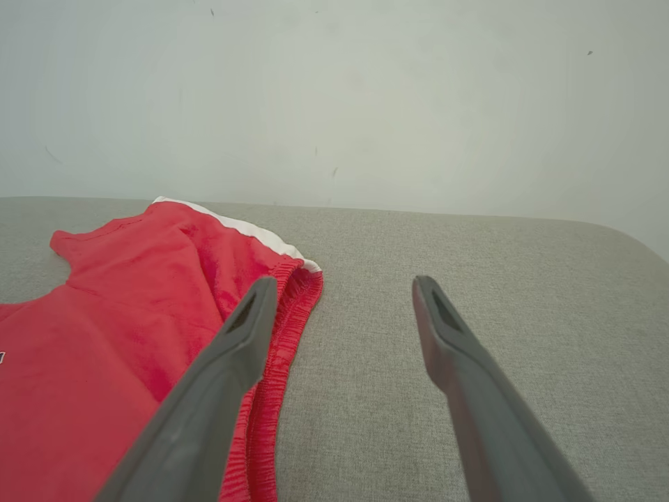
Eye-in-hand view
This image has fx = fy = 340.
- Distance of the garment near <84, 349> from the lens (metres)? Round it. Answer in a sentence.
- From where the picture was taken, the garment near <84, 349> is about 0.23 meters away.
- Depth reading at the spot at pixel <299, 297> (metres)? Round it. Answer in a sentence.
- In camera coordinates, the spot at pixel <299, 297> has a depth of 0.28 meters.
- I need to know if the spot at pixel <449, 22> is closer than 0.2 meters to the camera. Reply YES or NO.
- NO.
- Say the depth of the spot at pixel <120, 300>. Use metres. Round it. Answer in a sentence.
- The distance from the camera to the spot at pixel <120, 300> is 0.27 meters.
- How much distance separates the camera from the spot at pixel <248, 438> (metres)? Round it. Answer in a sentence.
- Along the camera's viewing axis, the spot at pixel <248, 438> is 0.19 meters out.
- The spot at pixel <543, 125> is less than 0.3 meters from camera, true? Reply YES or NO.
- NO.
- Is distance camera to the spot at pixel <224, 399> smaller than 0.18 meters? Reply YES or NO.
- YES.
